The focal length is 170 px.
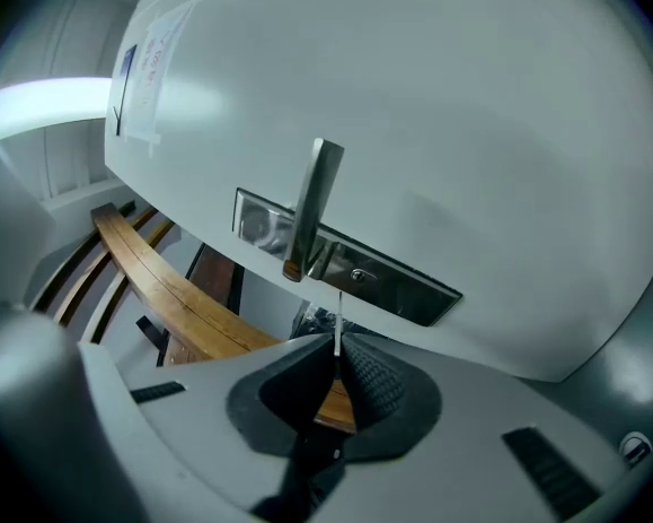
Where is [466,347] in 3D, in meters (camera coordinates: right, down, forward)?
(0.247, 0.158, 0.234)

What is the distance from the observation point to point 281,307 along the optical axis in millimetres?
2099

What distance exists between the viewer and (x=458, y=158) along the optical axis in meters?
0.124

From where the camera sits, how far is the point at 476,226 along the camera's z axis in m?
0.148

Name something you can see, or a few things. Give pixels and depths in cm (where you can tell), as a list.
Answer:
- key (338, 322)
- handle (314, 207): 12.5 cm
- plate (391, 284): 20.9 cm
- keyhole (360, 275): 21.7 cm

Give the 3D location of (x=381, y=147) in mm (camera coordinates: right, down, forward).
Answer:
(54, -114, 145)

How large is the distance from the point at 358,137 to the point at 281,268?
20.6 cm

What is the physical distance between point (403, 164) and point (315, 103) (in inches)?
4.49

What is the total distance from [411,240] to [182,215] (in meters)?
0.414

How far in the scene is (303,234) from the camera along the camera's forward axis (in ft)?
0.447

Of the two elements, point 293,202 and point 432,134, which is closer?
point 432,134

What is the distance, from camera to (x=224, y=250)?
0.936 ft

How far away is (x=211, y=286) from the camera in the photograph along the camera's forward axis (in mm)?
720

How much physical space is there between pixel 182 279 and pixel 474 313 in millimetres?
795

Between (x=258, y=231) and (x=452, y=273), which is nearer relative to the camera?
(x=452, y=273)

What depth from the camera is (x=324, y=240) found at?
0.207 m

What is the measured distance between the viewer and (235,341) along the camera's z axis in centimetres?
44.0

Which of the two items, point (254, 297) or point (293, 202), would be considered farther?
point (254, 297)
